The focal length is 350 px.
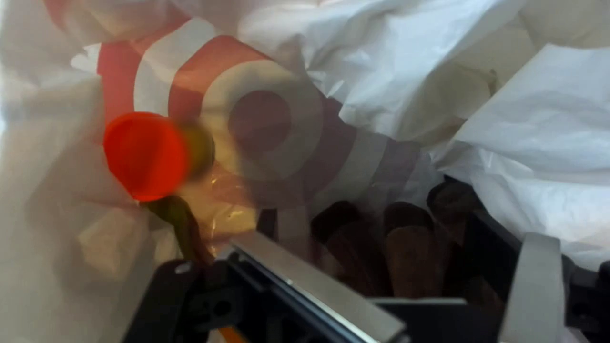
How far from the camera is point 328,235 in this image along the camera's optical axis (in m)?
0.250

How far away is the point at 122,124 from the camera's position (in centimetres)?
19.0

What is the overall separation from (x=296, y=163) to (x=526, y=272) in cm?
16.5

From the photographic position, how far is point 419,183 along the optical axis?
0.782 ft

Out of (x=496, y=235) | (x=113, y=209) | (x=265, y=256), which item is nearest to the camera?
(x=265, y=256)

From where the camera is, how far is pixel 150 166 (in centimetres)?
19.7

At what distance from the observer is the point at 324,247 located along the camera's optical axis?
0.255 metres

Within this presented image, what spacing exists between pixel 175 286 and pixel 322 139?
0.537 ft

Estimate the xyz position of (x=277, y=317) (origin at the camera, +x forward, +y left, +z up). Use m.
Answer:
(0.093, 0.008, -0.038)

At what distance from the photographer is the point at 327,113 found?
0.237m

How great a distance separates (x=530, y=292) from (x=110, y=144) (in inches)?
7.77

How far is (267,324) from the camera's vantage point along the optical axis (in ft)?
0.320

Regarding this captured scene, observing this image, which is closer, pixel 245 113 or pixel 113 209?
pixel 113 209

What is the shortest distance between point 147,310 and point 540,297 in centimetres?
9.7

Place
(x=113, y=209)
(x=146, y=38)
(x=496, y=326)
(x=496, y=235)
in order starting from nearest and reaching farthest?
1. (x=496, y=326)
2. (x=496, y=235)
3. (x=113, y=209)
4. (x=146, y=38)

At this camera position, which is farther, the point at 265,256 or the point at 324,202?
the point at 324,202

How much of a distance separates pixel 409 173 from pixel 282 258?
157mm

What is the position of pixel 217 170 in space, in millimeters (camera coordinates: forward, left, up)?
(253, 65, 2)

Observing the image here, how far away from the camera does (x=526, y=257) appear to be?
111 mm

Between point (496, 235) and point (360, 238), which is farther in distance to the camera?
point (360, 238)

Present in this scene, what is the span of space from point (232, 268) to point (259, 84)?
15.9 cm

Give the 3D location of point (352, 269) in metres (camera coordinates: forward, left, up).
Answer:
(0.242, -0.031, -0.066)

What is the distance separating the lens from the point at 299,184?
24.8 centimetres
